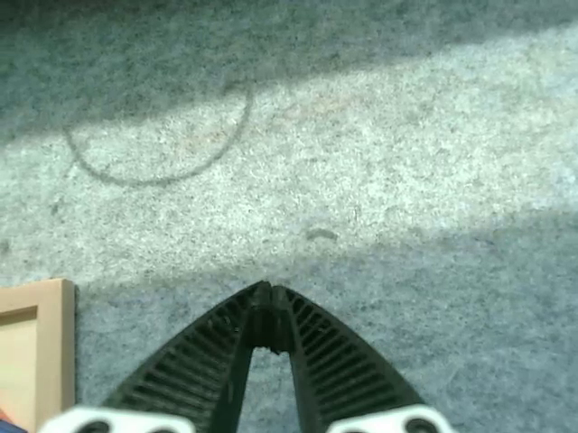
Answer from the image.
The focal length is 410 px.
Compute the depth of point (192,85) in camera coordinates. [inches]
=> It's roughly 7.8 inches from the lens.
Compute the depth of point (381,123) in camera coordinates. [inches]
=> It's roughly 7.2 inches from the lens.
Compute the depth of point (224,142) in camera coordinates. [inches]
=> It's roughly 7.3 inches from the lens.
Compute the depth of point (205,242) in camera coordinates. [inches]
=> It's roughly 6.7 inches from the lens.
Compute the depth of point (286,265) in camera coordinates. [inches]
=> It's roughly 6.4 inches from the lens.
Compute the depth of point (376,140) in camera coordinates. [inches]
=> It's roughly 7.1 inches from the lens.
